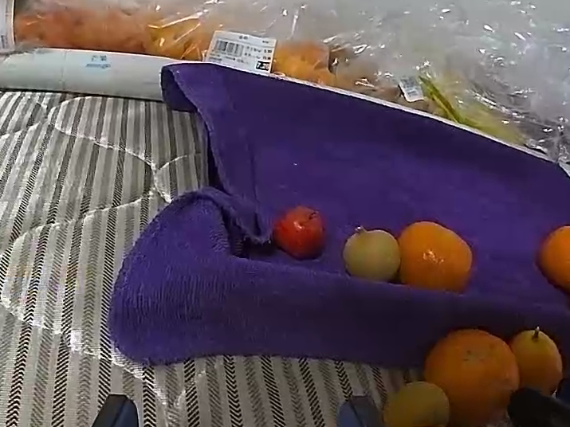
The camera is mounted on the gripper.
To give the red fruit at 300,230 more sideways clearance from the oval orange fruit at 469,363, which way should the red fruit at 300,230 be slid in the image, right or left? left
Working up from the photo's lower edge, would the oval orange fruit at 469,363 be met later than the red fruit at 300,230? no
If this photo were flipped left to right, would the red fruit at 300,230 appear to the left or right of the oval orange fruit at 469,363? right
Suppose the picture is drawn on a screen starting at its bottom row. Which shows up first, the oval orange fruit at 469,363 or the red fruit at 300,230? the oval orange fruit
